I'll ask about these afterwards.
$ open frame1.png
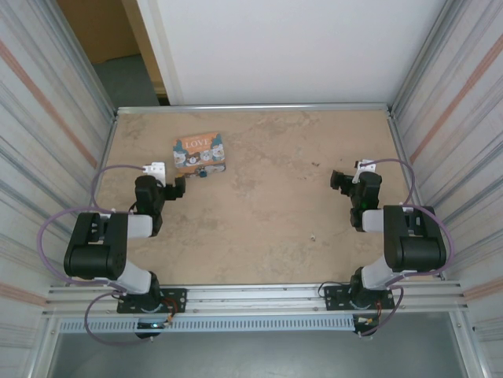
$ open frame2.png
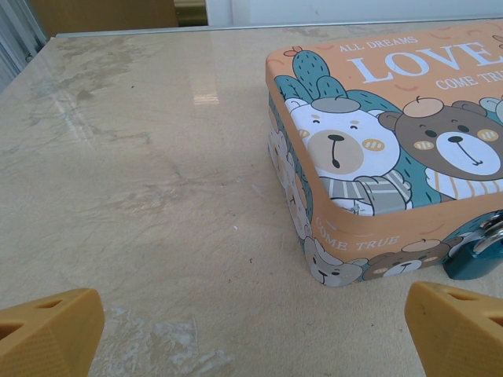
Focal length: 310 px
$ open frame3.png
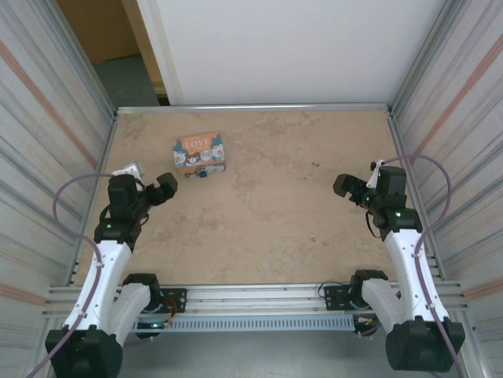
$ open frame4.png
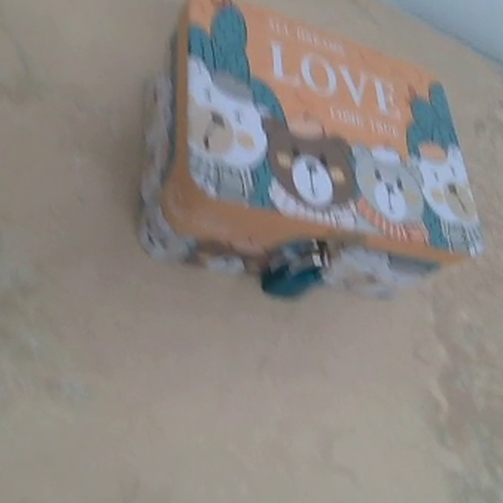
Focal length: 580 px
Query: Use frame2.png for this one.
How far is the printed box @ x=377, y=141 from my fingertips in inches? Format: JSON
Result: {"answer_in": 3.4}
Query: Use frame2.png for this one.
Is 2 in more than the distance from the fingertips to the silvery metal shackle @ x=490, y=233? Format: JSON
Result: {"answer": false}
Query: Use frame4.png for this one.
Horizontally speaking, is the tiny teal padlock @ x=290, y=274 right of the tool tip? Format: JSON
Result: {"answer": true}
